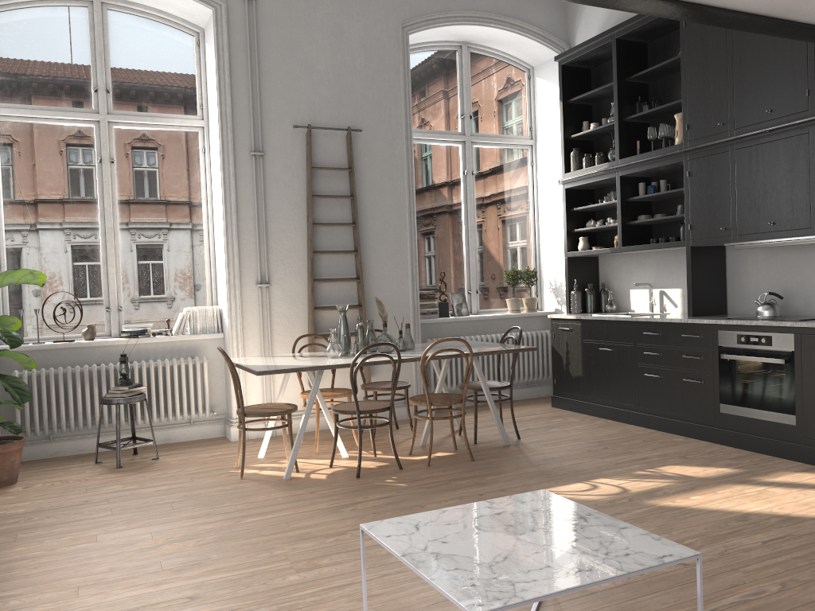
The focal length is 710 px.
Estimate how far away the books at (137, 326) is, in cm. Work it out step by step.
Edge pixels: (122, 325), (153, 325)
Real size ≈ 27.5 cm
Apparent size = 153 - 122 = 31 px
Distance from the camera = focal length · real size / apparent size = 710 · 27.5 / 31 = 629.8 cm
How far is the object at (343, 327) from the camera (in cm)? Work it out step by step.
Edge pixels: (342, 305), (345, 355)
Real size ≈ 40.2 cm
Apparent size = √((345 - 342)² + (355 - 305)²) = 50 px
Distance from the camera = focal length · real size / apparent size = 710 · 40.2 / 50 = 570.8 cm
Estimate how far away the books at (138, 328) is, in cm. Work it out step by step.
Edge pixels: (122, 328), (151, 328)
Real size ≈ 25.4 cm
Apparent size = 151 - 122 = 29 px
Distance from the camera = focal length · real size / apparent size = 710 · 25.4 / 29 = 621.9 cm
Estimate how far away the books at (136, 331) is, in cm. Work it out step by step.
Edge pixels: (120, 332), (150, 332)
Real size ≈ 26.1 cm
Apparent size = 150 - 120 = 30 px
Distance from the camera = focal length · real size / apparent size = 710 · 26.1 / 30 = 617.7 cm
